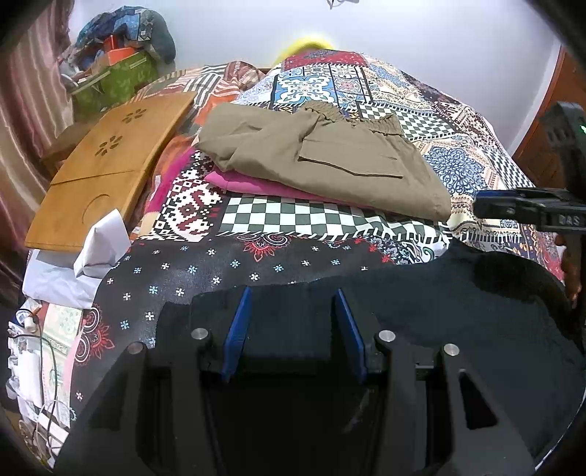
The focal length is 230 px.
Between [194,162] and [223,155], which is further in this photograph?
[194,162]

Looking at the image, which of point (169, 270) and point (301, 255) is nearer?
point (169, 270)

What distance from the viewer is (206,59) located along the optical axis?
1004 millimetres

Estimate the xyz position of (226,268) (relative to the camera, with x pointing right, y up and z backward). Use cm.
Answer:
(-4.5, -2.1, -14.5)

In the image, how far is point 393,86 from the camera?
0.423 metres

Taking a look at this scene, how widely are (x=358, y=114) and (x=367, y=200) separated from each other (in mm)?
261

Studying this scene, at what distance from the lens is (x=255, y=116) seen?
278 millimetres

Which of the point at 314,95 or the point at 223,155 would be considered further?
the point at 314,95

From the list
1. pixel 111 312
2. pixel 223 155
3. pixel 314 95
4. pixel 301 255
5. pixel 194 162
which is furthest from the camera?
pixel 314 95

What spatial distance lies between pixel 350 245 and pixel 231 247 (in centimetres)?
9.4

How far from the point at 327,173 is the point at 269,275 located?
0.399 ft

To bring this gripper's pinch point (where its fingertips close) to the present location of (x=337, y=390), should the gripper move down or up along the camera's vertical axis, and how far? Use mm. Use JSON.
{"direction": "down", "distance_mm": 42}

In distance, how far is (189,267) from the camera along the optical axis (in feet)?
0.459

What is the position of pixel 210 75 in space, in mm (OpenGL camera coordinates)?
(-293, 565, -607)

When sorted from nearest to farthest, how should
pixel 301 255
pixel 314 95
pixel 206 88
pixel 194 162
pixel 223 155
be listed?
pixel 301 255 < pixel 223 155 < pixel 194 162 < pixel 314 95 < pixel 206 88

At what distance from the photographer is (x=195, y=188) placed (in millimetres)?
236

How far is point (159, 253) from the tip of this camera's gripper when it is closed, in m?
0.105

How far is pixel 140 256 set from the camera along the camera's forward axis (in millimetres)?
140

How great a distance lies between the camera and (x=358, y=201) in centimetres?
21.8

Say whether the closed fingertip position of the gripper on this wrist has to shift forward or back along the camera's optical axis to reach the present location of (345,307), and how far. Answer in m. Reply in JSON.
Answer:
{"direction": "back", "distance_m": 0.036}

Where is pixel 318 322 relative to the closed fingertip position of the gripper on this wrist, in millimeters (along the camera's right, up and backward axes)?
(13, -11, 17)

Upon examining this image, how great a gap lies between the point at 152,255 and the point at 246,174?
0.121 meters

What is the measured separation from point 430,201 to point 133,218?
0.417 m

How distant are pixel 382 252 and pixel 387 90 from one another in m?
0.447

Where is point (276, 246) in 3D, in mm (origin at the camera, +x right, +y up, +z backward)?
(-13, -7, -167)

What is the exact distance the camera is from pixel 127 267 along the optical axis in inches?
5.03

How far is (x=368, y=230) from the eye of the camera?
20.9cm
